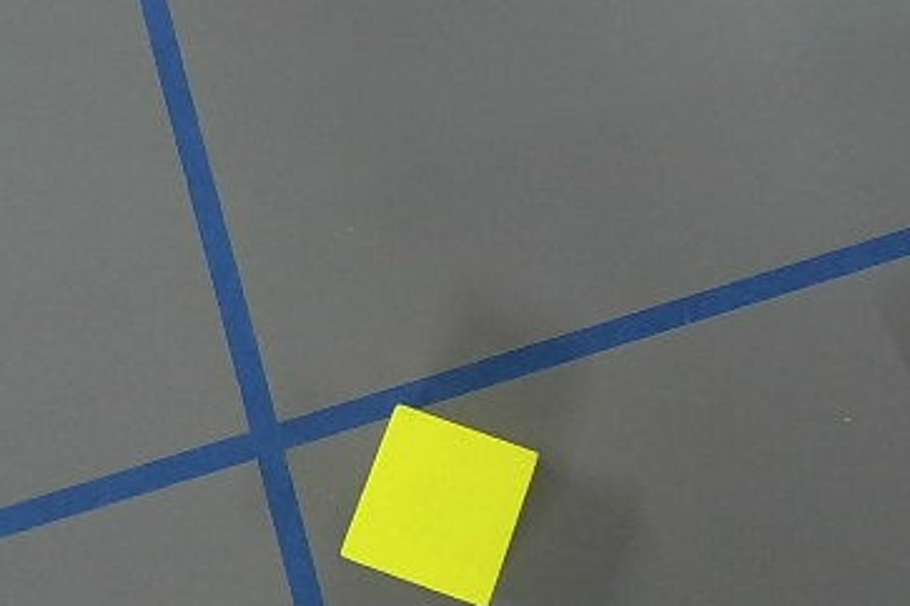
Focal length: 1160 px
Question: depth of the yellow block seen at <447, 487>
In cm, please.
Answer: 37.9 cm

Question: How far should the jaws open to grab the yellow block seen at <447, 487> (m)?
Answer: 0.049 m

